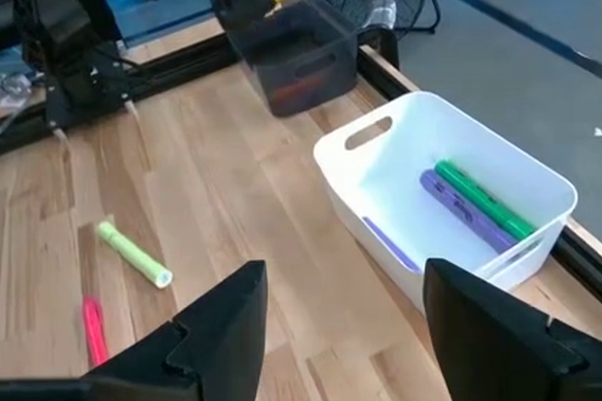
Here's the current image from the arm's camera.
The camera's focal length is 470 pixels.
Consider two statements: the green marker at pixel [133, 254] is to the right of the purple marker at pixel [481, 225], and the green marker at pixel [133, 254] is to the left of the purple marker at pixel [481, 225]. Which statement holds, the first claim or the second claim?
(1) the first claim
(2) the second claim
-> 2
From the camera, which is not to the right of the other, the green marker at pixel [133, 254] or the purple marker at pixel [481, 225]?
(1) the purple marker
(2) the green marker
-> 2
